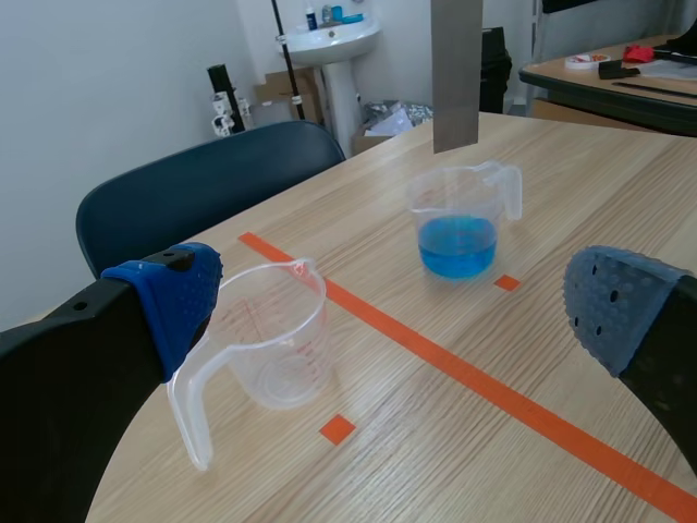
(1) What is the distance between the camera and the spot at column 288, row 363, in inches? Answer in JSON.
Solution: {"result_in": 11}
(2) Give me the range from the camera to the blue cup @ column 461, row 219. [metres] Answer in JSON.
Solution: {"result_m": 0.38}
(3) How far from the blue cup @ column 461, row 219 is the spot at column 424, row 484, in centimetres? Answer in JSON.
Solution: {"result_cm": 22}
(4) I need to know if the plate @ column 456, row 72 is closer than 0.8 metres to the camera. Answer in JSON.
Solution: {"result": true}
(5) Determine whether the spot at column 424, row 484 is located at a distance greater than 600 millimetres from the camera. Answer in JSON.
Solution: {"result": false}
